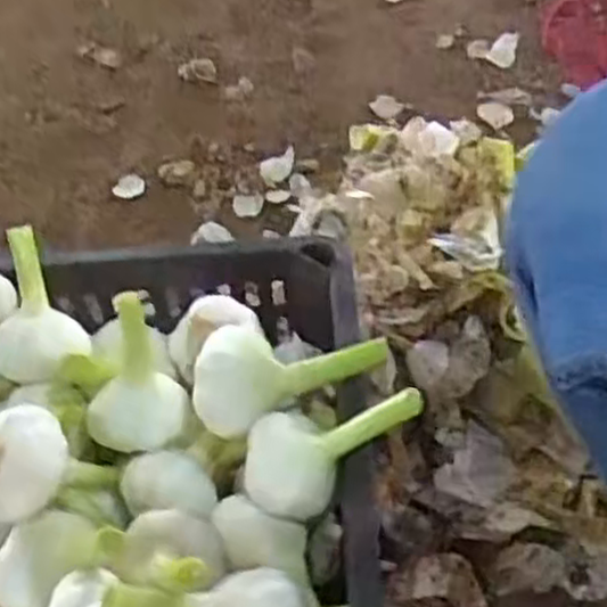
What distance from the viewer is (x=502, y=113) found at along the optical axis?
1.038 meters

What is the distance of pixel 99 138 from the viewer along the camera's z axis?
1.014 metres

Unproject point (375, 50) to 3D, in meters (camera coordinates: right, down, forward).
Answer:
(0.093, -0.326, 1.124)

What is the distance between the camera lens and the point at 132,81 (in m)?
1.076

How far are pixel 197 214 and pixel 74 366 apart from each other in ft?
1.592

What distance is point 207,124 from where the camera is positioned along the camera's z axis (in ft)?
3.492

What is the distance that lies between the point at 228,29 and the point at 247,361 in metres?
0.809

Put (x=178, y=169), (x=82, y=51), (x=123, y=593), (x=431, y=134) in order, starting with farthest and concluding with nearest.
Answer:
1. (x=82, y=51)
2. (x=178, y=169)
3. (x=431, y=134)
4. (x=123, y=593)

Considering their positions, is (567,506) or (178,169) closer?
(567,506)

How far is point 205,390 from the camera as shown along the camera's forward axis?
468 millimetres

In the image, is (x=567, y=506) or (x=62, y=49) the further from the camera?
(x=62, y=49)

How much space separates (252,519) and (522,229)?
0.201 m

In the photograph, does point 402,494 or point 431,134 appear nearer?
point 402,494

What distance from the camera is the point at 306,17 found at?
49.08 inches

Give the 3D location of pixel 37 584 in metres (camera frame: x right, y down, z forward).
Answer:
(-0.126, 0.133, 0.406)

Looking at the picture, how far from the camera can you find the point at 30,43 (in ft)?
3.782

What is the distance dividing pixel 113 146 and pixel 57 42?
0.225 m

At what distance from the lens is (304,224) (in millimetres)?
682

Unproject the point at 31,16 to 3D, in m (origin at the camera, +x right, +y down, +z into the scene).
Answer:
(-0.359, -0.379, 1.154)

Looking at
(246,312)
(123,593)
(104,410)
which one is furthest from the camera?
(246,312)

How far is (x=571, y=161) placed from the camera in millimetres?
345

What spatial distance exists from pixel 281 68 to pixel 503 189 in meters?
0.553

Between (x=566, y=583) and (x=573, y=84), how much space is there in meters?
0.703
